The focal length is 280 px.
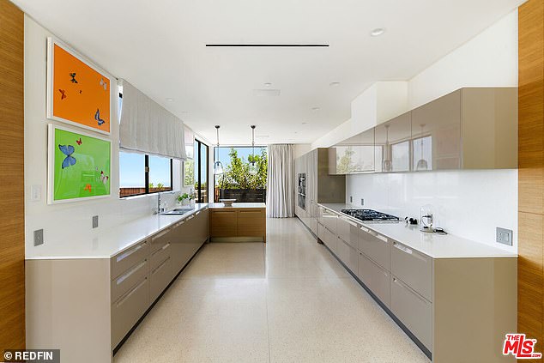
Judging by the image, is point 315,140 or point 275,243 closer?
point 275,243

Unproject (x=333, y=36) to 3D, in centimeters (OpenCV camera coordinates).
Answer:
(53, -126, 244)

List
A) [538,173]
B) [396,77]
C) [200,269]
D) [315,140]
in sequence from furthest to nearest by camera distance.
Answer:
1. [315,140]
2. [200,269]
3. [396,77]
4. [538,173]

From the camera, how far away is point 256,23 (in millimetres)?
2242

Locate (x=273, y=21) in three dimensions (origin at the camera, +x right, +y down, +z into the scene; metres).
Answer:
(0.01, -1.26, 2.22)

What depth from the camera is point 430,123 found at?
245 centimetres

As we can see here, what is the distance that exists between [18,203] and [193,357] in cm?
175

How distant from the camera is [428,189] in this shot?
10.2ft

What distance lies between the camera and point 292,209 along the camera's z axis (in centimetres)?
1006

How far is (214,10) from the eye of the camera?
2.07 meters

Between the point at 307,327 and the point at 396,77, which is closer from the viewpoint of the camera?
the point at 307,327

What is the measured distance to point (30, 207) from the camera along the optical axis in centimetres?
216

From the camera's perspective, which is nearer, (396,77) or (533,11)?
(533,11)

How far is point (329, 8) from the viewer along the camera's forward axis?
2.04 meters

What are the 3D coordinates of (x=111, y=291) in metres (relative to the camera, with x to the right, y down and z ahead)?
(-1.20, 0.82, 2.09)

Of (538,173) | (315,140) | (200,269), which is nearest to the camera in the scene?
(538,173)

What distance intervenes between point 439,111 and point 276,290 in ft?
8.69

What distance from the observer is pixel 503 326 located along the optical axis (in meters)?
2.03

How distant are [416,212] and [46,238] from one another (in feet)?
12.2

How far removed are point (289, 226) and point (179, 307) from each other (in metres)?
5.27

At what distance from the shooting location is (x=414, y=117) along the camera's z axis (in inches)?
106

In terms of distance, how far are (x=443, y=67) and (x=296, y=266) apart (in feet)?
10.8

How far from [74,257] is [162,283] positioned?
4.34ft
